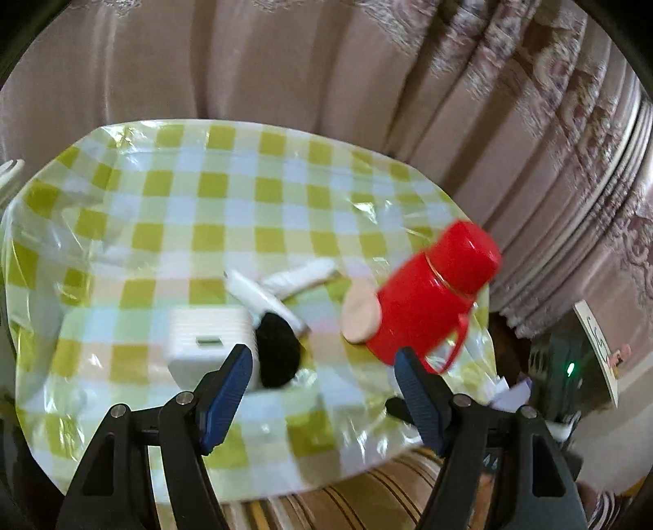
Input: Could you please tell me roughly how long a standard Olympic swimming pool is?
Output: An Olympic swimming pool is 50 metres long.
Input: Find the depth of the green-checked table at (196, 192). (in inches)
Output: I'd say 16.2 inches.
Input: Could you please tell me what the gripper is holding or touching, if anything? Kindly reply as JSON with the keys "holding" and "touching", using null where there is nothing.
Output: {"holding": null, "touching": null}
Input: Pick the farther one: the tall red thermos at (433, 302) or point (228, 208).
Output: Point (228, 208) is further.
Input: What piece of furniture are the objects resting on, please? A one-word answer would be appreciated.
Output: Table
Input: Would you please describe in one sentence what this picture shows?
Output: An open black gripper faces a round table with a checked, plastic-covered cloth, on which there are a red jug-like container, a white box-shaped item and a few other small objects, with draped curtains behind.
